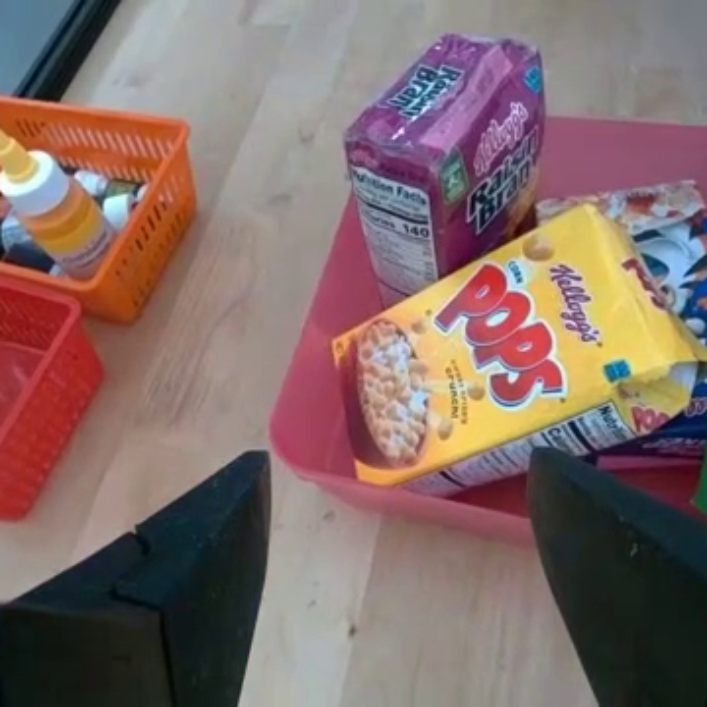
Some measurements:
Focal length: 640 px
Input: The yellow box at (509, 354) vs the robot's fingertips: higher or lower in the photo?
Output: higher
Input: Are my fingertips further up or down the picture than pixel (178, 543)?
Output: up
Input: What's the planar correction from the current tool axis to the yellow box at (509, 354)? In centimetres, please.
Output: right: 5.1 centimetres / down: 2.0 centimetres
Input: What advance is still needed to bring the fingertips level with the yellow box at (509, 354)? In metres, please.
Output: 0.118 metres
